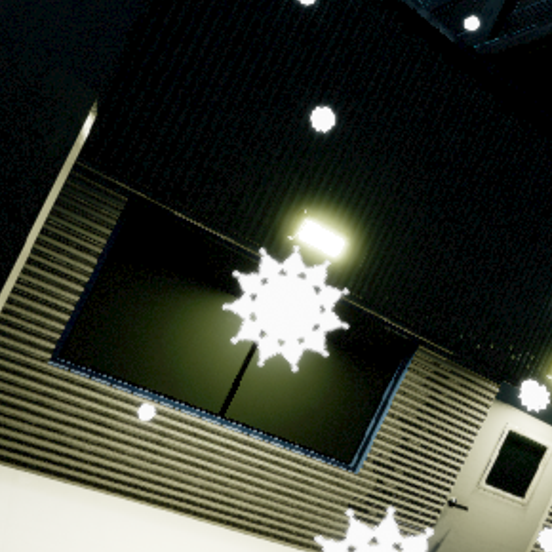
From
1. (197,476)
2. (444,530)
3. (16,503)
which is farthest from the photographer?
(444,530)

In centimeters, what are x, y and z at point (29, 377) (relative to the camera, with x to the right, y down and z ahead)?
(-190, 82, 487)

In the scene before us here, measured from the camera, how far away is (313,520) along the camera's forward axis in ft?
19.2

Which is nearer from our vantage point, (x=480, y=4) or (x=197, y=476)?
(x=197, y=476)

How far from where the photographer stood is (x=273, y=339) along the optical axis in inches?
28.3

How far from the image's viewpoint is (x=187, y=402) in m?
5.43

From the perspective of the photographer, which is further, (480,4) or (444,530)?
(480,4)

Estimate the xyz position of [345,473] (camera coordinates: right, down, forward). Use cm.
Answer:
(71, 198, 590)

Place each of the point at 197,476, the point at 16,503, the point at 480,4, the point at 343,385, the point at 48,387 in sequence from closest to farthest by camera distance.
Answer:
1. the point at 16,503
2. the point at 48,387
3. the point at 197,476
4. the point at 343,385
5. the point at 480,4

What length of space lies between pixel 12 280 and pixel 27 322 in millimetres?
400

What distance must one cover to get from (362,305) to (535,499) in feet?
11.3

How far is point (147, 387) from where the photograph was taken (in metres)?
5.30

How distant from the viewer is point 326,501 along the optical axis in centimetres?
587

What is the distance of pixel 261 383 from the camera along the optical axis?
5.64m

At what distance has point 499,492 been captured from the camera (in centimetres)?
664

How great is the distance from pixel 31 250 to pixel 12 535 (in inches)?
80.2

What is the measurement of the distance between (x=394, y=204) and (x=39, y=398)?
3.52m

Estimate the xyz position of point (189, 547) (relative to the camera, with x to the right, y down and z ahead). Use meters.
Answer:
(-0.68, 2.20, 4.85)

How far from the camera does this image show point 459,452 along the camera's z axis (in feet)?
20.8

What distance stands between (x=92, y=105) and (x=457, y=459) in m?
4.92

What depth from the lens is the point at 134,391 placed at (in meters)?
5.20

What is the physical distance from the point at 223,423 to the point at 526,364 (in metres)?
3.41

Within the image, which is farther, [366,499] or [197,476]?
[366,499]
